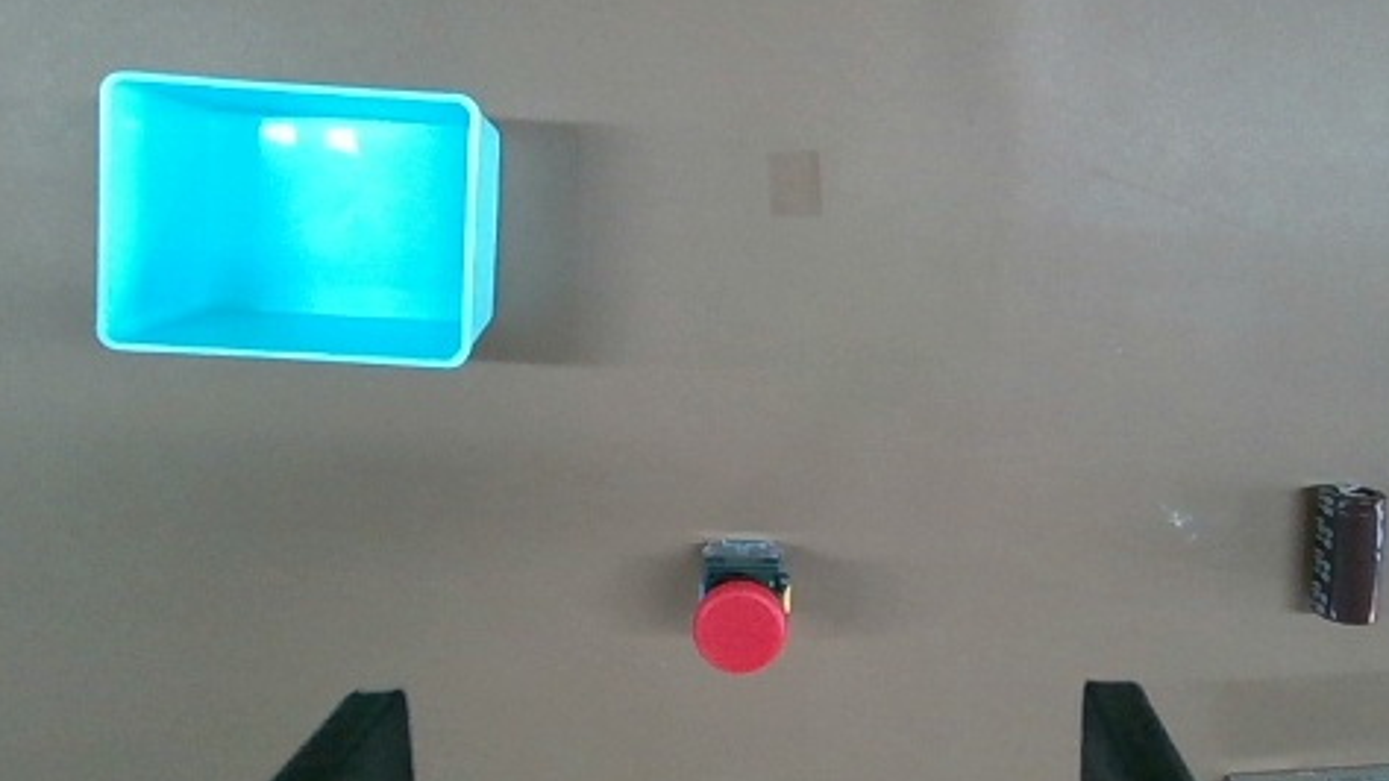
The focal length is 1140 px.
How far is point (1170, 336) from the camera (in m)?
0.54
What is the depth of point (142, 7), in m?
0.50
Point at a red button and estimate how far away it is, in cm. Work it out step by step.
Pixel: (741, 623)
Edge pixels: (694, 625), (785, 625)
Size in pixels = 785 - 694 = 91 px
Real size ≈ 3.7 cm
Distance from the camera = focal length * real size / size in pixels = 1140 * 3.7 / 91 = 46.4 cm
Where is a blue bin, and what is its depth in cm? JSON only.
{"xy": [277, 218], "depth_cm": 50.9}
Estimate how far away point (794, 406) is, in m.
0.53
